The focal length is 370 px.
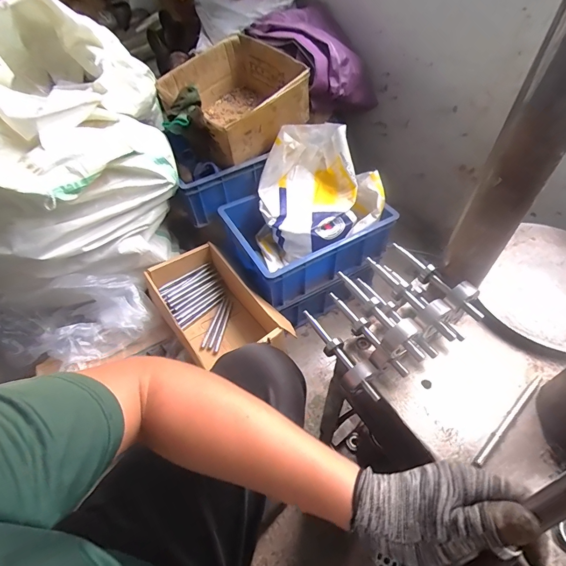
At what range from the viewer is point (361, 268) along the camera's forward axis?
1035 mm

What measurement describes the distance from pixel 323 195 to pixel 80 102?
59.4 centimetres

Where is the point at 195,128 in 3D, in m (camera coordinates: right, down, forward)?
(-0.213, -0.375, 0.900)

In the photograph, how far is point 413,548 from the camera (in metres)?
0.28

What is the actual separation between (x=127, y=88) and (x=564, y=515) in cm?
103.1

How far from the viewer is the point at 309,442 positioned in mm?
349

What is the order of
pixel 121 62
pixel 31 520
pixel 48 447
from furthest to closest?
1. pixel 121 62
2. pixel 48 447
3. pixel 31 520

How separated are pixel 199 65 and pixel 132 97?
0.727 ft

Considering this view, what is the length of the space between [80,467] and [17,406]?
2.56 inches

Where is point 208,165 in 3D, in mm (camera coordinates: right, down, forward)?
(-188, -299, 943)

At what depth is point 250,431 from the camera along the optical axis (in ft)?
1.13

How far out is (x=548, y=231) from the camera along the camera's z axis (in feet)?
2.17

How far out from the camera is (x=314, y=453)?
1.108 ft

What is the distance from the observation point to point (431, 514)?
280 millimetres

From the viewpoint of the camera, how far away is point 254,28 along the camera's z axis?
3.663 feet

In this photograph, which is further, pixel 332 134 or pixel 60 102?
pixel 332 134

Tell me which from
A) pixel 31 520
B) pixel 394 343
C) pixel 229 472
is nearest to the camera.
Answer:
pixel 31 520

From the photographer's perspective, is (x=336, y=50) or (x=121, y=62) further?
(x=336, y=50)

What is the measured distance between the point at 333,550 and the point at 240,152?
0.91 metres

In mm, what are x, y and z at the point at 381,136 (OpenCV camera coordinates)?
(351, -522, 1321)

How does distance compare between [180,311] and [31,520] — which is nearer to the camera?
[31,520]

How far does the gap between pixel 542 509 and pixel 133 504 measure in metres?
0.43

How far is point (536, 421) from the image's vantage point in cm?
48.2
